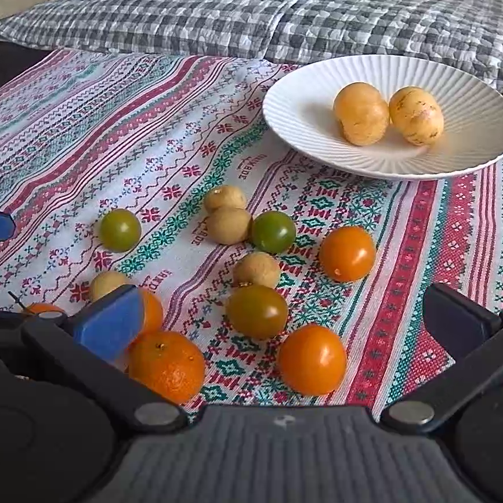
1. Width across the tan round fruit at (417,116), please.
5.0cm
2. I need the width of the orange tomato at (346,252).
3.3cm
3. Tell which is farther away: the white ribbed plate or the orange tomato at (346,252).
the white ribbed plate
